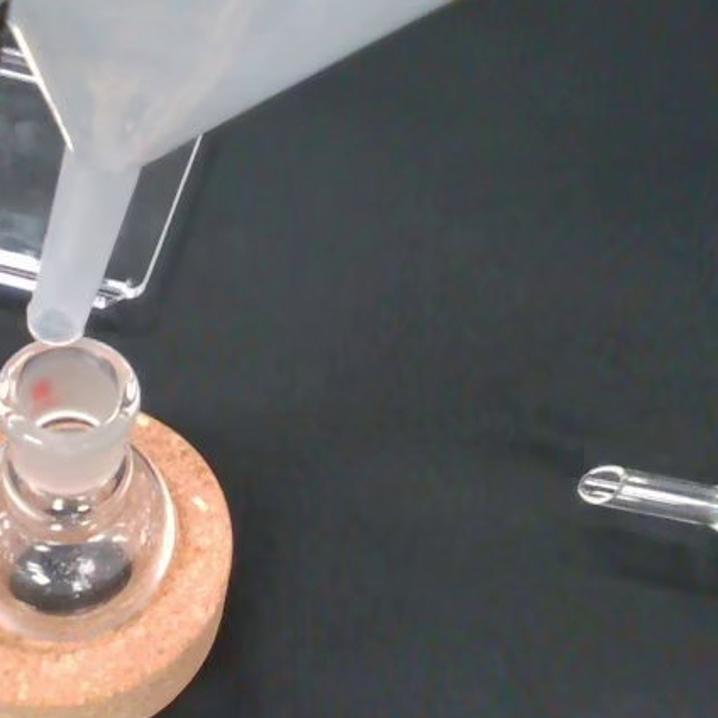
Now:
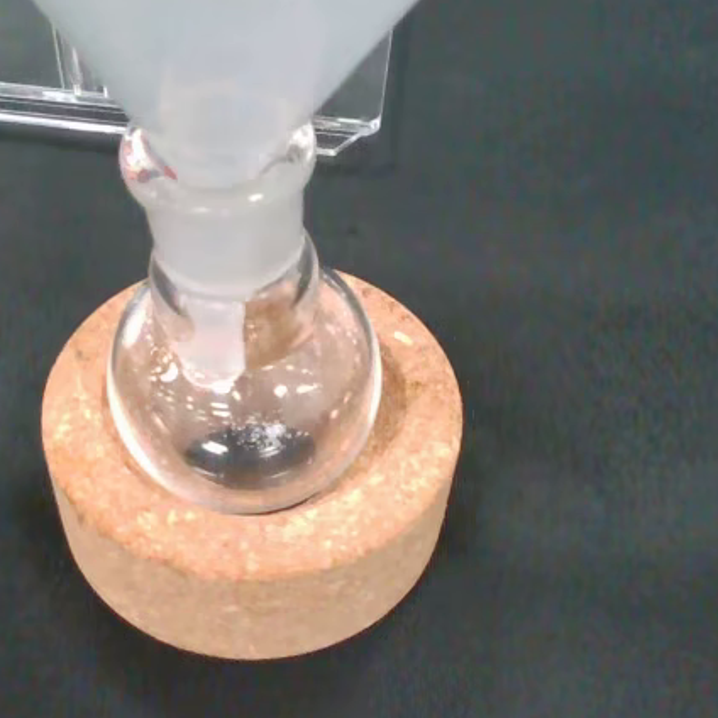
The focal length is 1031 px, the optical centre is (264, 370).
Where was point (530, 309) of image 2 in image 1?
[339, 461]
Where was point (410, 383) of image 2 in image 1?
[193, 547]
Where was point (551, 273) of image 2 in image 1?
[366, 428]
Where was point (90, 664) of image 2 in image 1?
out of view
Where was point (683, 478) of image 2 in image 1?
[418, 637]
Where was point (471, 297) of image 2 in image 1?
[293, 442]
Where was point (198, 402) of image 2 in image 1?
[3, 556]
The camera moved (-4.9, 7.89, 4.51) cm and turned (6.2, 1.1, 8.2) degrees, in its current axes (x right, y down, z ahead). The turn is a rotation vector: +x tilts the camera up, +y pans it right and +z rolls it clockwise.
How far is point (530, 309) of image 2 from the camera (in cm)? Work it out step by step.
Match in image 1: (339, 461)
Lens distortion: small
Corrected for the turn = (339, 461) rotated by (-6.2, -1.1, -8.2) degrees = (341, 564)
Parallax in y = 564 − 309 = 255 px
Pixels from centre = 564 − 370 = 194 px
Depth = (focal length × move down − pixels from centre × move ahead) / parallax = (1031 × 7.89 − 194 × 4.51) / 255 = (8134.59 − 874.94) / 255 = 7259.65 / 255 = 28.5 cm
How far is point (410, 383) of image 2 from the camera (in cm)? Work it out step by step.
Match in image 1: (193, 547)
Lens distortion: small
Corrected for the turn = (193, 547) rotated by (-6.2, -1.1, -8.2) degrees = (206, 675)
Parallax in y = 675 − 383 = 292 px
Pixels from centre = 675 − 370 = 305 px
Depth = (focal length × move down − pixels from centre × move ahead) / parallax = (1031 × 7.89 − 305 × 4.51) / 292 = (8134.59 − 1375.55) / 292 = 6759.04 / 292 = 23.1 cm
